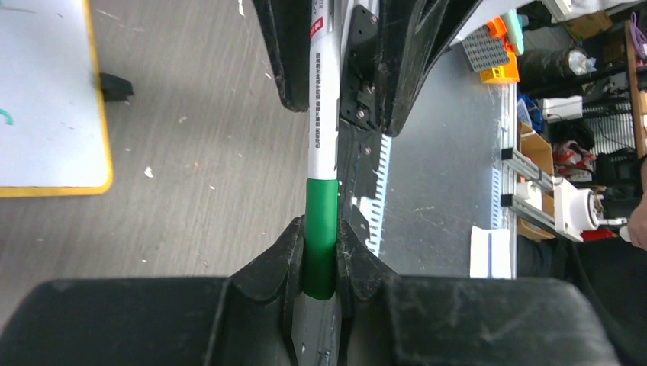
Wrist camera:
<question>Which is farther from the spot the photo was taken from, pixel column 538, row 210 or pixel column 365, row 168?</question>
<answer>Farther: pixel column 538, row 210</answer>
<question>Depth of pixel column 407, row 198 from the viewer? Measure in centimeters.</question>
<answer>54.3cm, roughly.</answer>
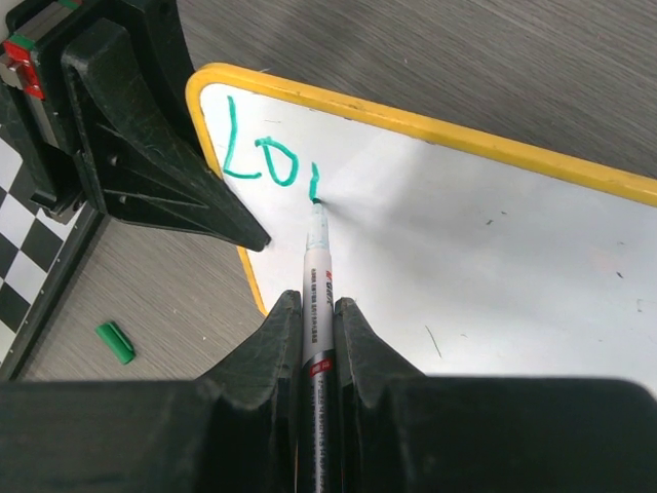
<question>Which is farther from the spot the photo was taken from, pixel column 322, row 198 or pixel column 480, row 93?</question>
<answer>Farther: pixel column 480, row 93</answer>
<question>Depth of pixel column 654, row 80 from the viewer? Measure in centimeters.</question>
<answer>26.6cm, roughly.</answer>
